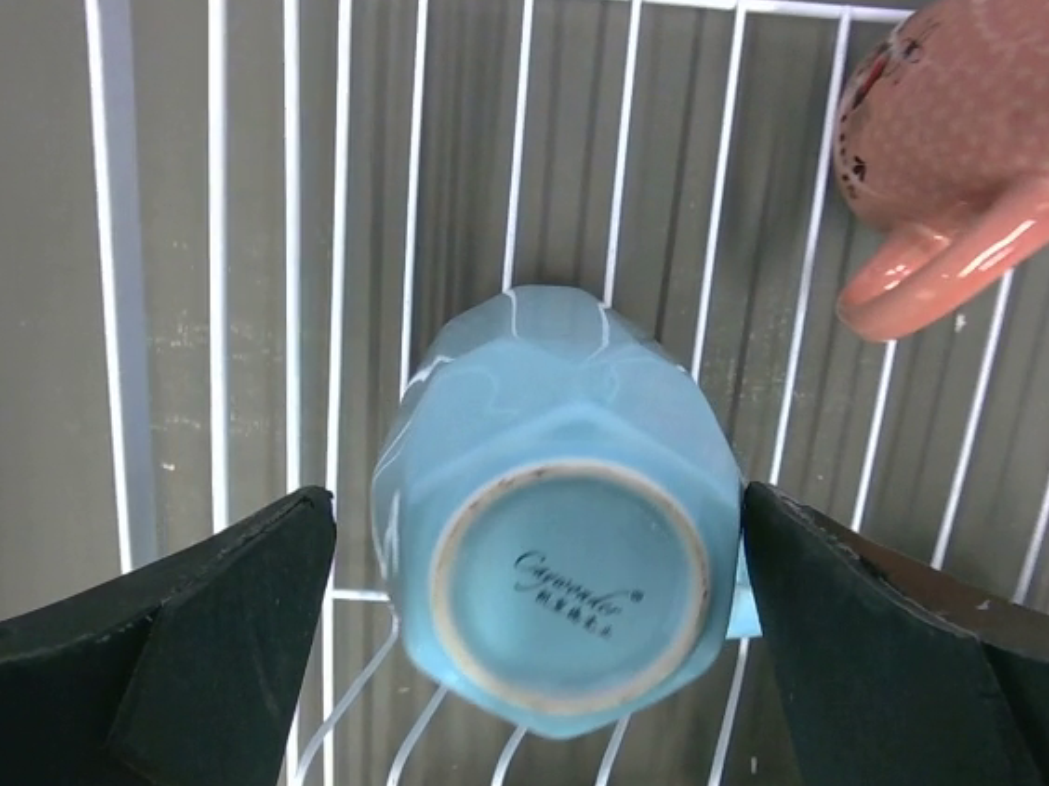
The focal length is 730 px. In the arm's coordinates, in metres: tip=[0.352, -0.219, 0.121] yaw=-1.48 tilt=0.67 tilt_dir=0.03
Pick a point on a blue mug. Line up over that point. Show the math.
Blue mug: at (560, 485)
Going straight down, the gripper lands at: (535, 501)
Gap right in the image ≈ 0.002 m
Gap up in the image ≈ 0.014 m
Image right, in the arm's axes = (cos(yaw), sin(yaw)) = (cos(-1.48), sin(-1.48)) = (0.091, -0.996)
Image up, in the arm's axes = (-sin(yaw), cos(yaw)) = (0.996, 0.091)
Move = gap right · image right + gap up · image up = 0.002 · (0.091, -0.996) + 0.014 · (0.996, 0.091) = (0.014, -0.001) m
Goal = tip + move = (0.352, -0.219) + (0.014, -0.001) = (0.366, -0.220) m
Distance to move = √(0.014² + (-0.001)²) = 0.014 m
Lined up before the move (within 0.02 m)? 0.014 < 0.02, so yes
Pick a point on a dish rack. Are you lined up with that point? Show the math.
Dish rack: at (311, 760)
Going straight down, the gripper lands at: (535, 501)
Gap right in the image ≈ -0.083 m
Gap up in the image ≈ -0.142 m
Image right, in the arm's axes = (cos(yaw), sin(yaw)) = (cos(-1.48), sin(-1.48)) = (0.091, -0.996)
Image up, in the arm's axes = (-sin(yaw), cos(yaw)) = (0.996, 0.091)
Move = gap right · image right + gap up · image up = -0.083 · (0.091, -0.996) + (-0.142) · (0.996, 0.091) = (-0.149, 0.070) m
Goal = tip + move = (0.352, -0.219) + (-0.149, 0.070) = (0.203, -0.149) m
Distance to move = √((-0.149)² + 0.070²) = 0.165 m
Lined up (within 0.02 m)? 0.165 ≥ 0.02, so no
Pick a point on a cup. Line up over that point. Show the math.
Cup: at (973, 147)
Going straight down, the gripper lands at: (535, 501)
Gap right in the image ≈ 0.093 m
Gap up in the image ≈ 0.072 m
Image right, in the arm's axes = (cos(yaw), sin(yaw)) = (cos(-1.48), sin(-1.48)) = (0.091, -0.996)
Image up, in the arm's axes = (-sin(yaw), cos(yaw)) = (0.996, 0.091)
Move = gap right · image right + gap up · image up = 0.093 · (0.091, -0.996) + 0.072 · (0.996, 0.091) = (0.080, -0.086) m
Goal = tip + move = (0.352, -0.219) + (0.080, -0.086) = (0.432, -0.305) m
Distance to move = √(0.080² + (-0.086)²) = 0.117 m
Lined up before the move (within 0.02 m)? 0.117 ≥ 0.02, so no
